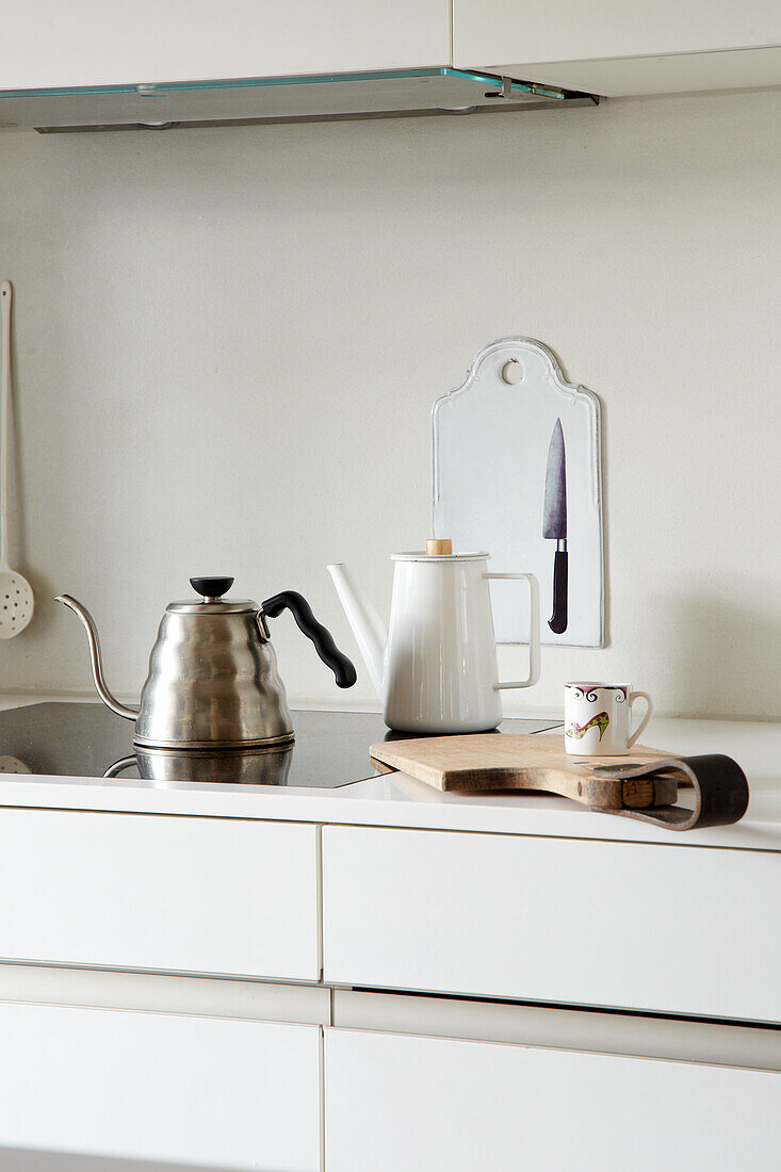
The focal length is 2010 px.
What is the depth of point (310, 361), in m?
2.35
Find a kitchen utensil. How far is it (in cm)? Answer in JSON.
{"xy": [578, 778], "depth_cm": 170.4}
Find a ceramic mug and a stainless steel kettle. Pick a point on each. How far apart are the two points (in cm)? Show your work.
Ceramic mug: pixel (602, 718), depth ≈ 181.2 cm
Stainless steel kettle: pixel (214, 671), depth ≈ 197.2 cm
Gap across the image ≈ 36.5 cm
Depth gap = 197.2 − 181.2 = 16.0 cm
Total distance = √(gap across the image² + depth gap²) = √(36.5² + 16.0²) = 39.9 cm
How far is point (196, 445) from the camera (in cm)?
239.6
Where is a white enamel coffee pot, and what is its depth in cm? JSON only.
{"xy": [436, 640], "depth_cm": 201.8}
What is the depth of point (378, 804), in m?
1.75
